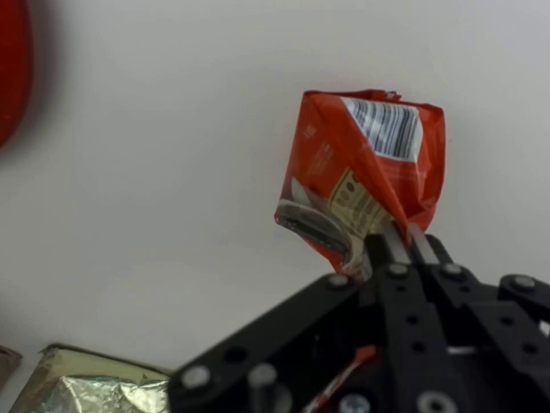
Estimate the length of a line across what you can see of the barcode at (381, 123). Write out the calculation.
True span ≈ 2.1 cm
Endpoints: (377, 154), (384, 102)
Apparent span = √((384 − 377)² + (154 − 102)²) = 52 px
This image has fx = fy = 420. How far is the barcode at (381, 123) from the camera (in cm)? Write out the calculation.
Distance from the camera = focal length × true span / apparent span = 420 × 2.1 / 52 = 17.0 cm
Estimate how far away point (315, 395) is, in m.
0.112
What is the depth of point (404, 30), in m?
0.215
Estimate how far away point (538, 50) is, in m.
0.213
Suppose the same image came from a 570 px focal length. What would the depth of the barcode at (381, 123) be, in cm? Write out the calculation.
Distance from the camera = focal length × true span / apparent span = 570 × 2.1 / 52 = 23.0 cm
